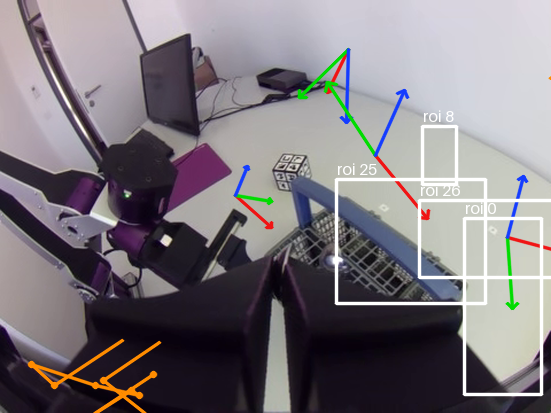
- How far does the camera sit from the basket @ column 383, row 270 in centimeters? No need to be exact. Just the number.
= 28
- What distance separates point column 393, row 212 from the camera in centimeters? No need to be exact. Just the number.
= 47
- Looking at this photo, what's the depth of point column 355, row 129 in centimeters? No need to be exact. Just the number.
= 69
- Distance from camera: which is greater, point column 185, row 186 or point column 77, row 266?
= point column 185, row 186
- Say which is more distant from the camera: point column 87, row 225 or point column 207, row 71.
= point column 207, row 71
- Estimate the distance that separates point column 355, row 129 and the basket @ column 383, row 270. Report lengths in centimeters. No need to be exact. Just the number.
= 52
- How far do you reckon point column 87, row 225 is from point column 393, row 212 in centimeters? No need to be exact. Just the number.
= 49
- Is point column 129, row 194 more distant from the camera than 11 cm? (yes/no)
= yes
